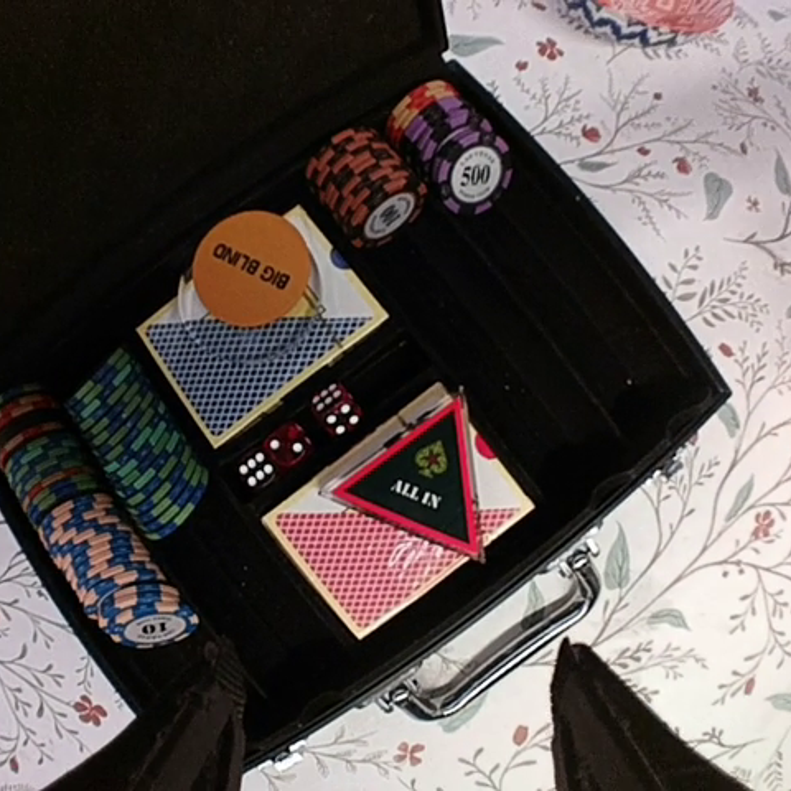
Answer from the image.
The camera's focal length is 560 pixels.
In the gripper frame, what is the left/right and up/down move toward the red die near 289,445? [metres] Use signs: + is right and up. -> -0.044, -0.031
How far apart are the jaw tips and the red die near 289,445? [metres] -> 0.142
